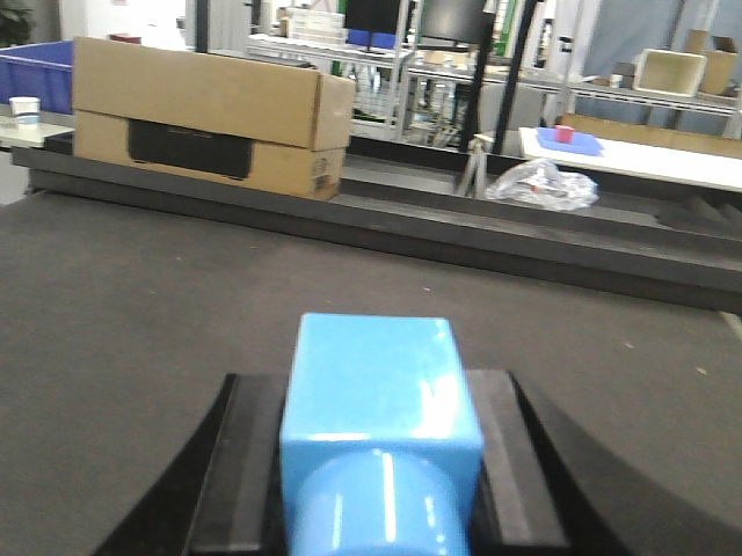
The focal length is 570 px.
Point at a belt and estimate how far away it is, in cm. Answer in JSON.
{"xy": [139, 291], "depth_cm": 80.1}
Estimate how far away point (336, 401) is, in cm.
8.9
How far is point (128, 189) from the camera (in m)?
1.060
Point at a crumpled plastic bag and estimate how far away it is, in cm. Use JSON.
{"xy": [538, 187], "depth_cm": 160.5}
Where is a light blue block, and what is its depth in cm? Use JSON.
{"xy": [377, 359], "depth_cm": 10.0}
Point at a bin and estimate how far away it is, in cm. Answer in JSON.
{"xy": [34, 70], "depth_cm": 162.4}
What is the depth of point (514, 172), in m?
1.648
